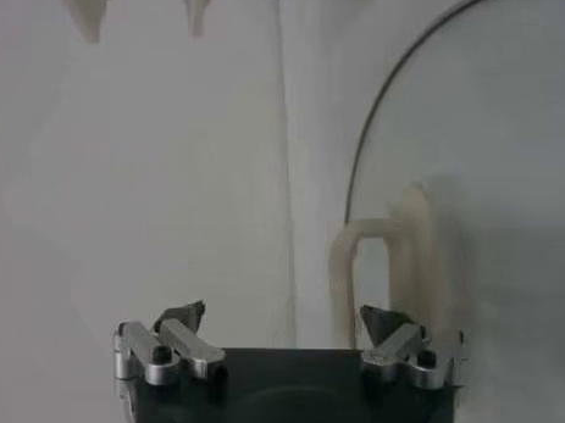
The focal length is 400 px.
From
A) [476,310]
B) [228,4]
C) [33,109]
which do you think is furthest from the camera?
[228,4]

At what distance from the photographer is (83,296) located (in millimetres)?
486

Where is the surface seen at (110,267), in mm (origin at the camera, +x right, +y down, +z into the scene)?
(-215, 70, 492)

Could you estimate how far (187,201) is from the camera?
1.664 feet

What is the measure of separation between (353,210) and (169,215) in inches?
9.99

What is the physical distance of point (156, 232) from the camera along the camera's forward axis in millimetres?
501

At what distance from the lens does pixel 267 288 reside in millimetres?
517

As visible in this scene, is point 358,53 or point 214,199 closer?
point 358,53

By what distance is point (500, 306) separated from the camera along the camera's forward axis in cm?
20.0

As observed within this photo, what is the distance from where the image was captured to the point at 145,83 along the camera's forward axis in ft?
1.64

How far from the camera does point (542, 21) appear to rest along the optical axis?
0.17 metres

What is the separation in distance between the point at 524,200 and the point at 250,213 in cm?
36.5

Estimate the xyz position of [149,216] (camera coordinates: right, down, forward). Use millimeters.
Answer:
(-167, 6, 500)

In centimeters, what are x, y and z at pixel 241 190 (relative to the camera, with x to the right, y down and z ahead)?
(-5.4, -2.6, 51.7)

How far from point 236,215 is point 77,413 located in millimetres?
317

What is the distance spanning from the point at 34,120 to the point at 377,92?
410mm

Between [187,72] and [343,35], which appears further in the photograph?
[187,72]

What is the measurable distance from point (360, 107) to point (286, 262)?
249 mm

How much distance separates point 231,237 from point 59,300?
0.740ft

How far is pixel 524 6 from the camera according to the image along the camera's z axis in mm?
181

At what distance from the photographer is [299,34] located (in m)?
0.47

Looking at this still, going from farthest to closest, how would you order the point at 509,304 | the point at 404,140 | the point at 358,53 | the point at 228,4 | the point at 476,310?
the point at 228,4
the point at 358,53
the point at 404,140
the point at 476,310
the point at 509,304
